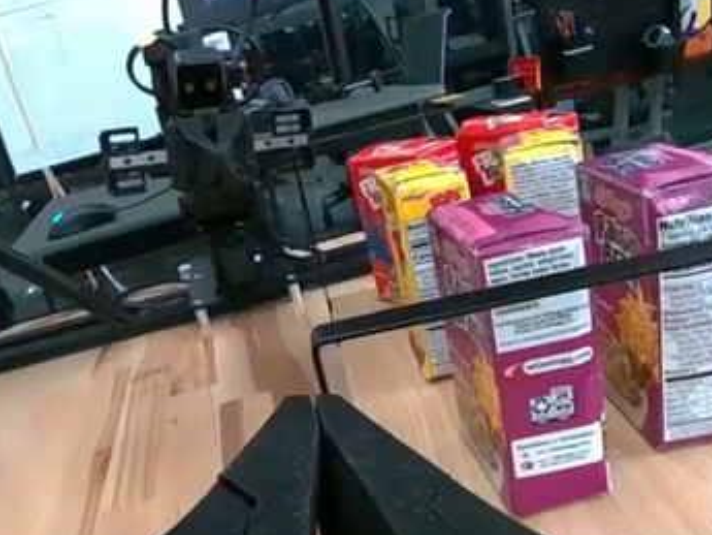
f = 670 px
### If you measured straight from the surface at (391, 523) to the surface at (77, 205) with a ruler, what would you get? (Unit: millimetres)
1317

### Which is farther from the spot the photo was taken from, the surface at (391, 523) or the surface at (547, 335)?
surface at (547, 335)

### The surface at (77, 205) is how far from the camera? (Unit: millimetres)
1253

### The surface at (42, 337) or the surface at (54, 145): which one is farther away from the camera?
surface at (54, 145)

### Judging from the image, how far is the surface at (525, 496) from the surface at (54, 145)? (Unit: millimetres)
3499

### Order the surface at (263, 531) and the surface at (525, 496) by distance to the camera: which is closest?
surface at (263, 531)

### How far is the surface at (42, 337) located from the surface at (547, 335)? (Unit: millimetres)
655

